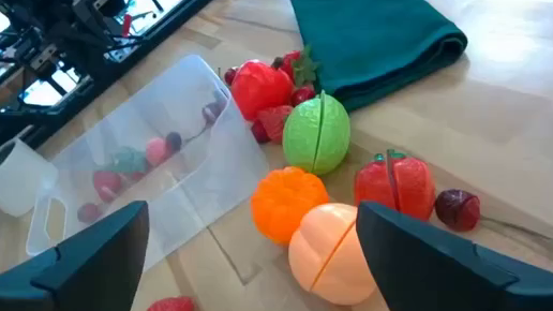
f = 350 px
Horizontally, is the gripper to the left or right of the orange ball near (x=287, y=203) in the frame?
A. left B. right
A
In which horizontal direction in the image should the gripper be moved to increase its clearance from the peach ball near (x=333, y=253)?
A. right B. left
B
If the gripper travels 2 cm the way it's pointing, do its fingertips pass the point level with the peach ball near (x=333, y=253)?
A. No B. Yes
A
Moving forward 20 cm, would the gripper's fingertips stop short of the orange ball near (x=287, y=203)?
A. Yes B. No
B
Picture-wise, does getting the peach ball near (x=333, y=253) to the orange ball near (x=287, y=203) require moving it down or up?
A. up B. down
A
